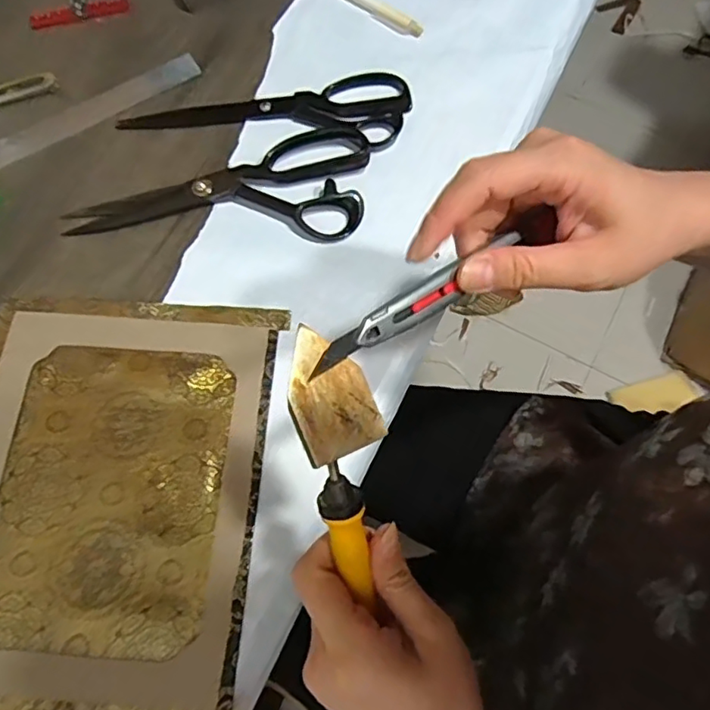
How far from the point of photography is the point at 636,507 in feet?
0.937

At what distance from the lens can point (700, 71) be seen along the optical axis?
4.488ft

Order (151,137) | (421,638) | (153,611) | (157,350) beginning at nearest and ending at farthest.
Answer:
(421,638) < (153,611) < (157,350) < (151,137)

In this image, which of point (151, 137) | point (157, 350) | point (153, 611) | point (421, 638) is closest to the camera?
point (421, 638)

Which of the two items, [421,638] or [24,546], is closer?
[421,638]

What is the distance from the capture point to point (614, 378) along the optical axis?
115.2 cm

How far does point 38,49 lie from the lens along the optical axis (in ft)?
1.725

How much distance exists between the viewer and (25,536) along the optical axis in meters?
0.405

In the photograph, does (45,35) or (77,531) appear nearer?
(77,531)

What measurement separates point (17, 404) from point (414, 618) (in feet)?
1.054

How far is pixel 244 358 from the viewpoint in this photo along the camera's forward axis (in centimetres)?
43.9

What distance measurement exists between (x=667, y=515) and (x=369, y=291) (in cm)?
25.5

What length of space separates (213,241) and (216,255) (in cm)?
1.3

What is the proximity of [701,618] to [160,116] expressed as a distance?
51.3 cm

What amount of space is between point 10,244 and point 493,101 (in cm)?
41.8

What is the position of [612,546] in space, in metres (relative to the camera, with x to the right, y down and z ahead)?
(0.128, 0.095, 0.291)

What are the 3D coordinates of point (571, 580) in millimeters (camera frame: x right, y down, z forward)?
(116, 120, 316)

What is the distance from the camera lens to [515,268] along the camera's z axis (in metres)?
0.261

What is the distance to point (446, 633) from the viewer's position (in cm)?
28.5

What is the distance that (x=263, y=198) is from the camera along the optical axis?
1.535ft

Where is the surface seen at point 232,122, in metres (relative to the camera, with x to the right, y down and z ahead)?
(-0.104, -0.199, 0.503)

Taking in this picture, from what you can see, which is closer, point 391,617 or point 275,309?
point 391,617

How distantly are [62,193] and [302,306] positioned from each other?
0.226m
